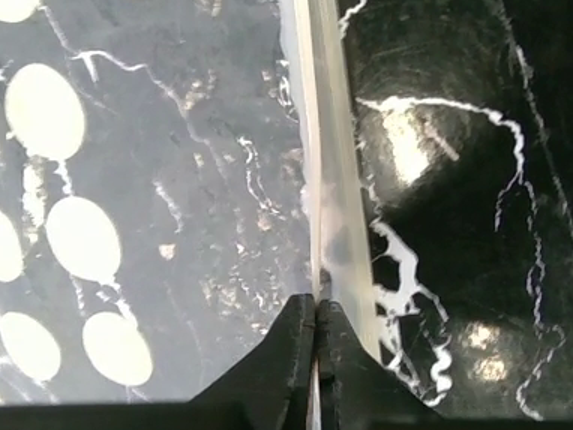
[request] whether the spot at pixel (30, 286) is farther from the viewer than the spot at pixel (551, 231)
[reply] Yes
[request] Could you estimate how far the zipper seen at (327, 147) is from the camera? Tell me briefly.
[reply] Roughly 15 centimetres.
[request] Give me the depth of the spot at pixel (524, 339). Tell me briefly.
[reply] About 14 centimetres.
